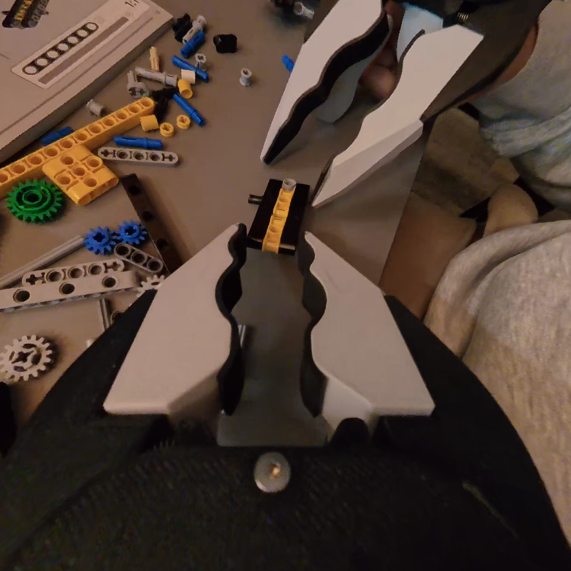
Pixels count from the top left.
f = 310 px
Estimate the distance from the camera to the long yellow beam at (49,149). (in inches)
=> The depth of the long yellow beam at (49,149) is 6 inches.
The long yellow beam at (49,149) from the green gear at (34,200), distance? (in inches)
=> The long yellow beam at (49,149) and the green gear at (34,200) are 1 inch apart.
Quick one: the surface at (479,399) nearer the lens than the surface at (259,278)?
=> Yep
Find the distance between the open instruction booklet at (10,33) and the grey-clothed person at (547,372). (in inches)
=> A straight line from the open instruction booklet at (10,33) to the grey-clothed person at (547,372) would be 12 inches long.
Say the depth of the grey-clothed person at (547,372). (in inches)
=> Looking through the camera, the grey-clothed person at (547,372) is about 6 inches away.
